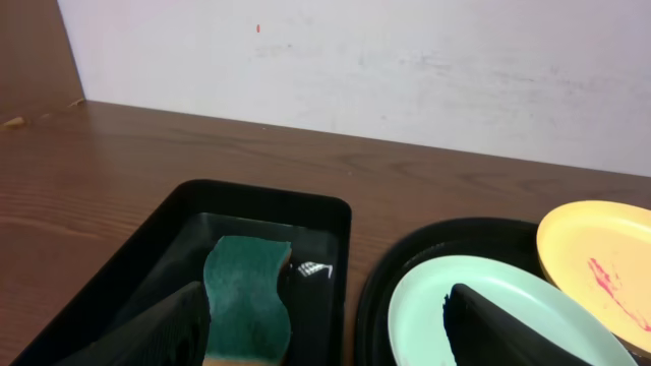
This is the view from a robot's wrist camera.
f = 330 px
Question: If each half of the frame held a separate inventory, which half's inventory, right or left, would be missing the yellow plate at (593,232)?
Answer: left

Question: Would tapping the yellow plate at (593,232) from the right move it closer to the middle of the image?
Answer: yes

